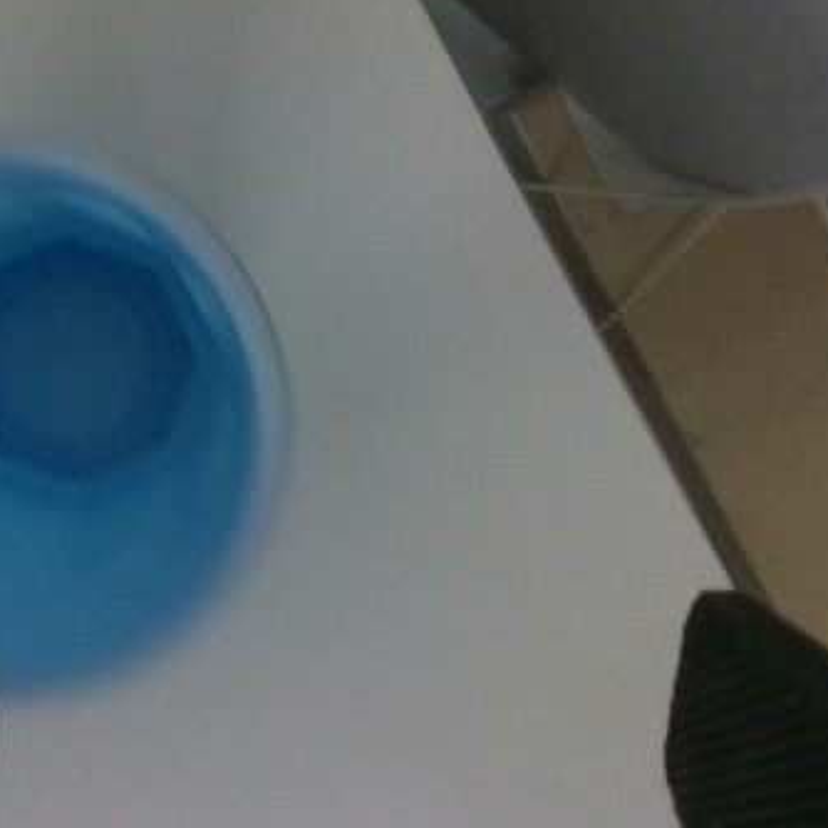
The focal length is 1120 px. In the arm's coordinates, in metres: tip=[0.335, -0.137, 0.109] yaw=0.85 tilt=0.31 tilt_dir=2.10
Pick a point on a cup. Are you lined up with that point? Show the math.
Cup: pixel (6, 412)
Spot straight below the gripper: (248, 523)
Error right in the image ≈ -0.046 m
Error up in the image ≈ 0.022 m
Image right, in the arm's axes = (cos(yaw), sin(yaw)) = (cos(0.85), sin(0.85)) = (0.660, 0.751)
Image up, in the arm's axes = (-sin(yaw), cos(yaw)) = (-0.751, 0.660)
Move = error right × image right + error up × image up = -0.046 × (0.660, 0.751) + 0.022 × (-0.751, 0.660) = (-0.047, -0.020) m
New position = tip + move = (0.335, -0.137) + (-0.047, -0.020) = (0.288, -0.157) m
Distance to move = √((-0.047)² + (-0.020)²) = 0.051 m
Lined up (within 0.02 m)? 0.051 ≥ 0.02, so no
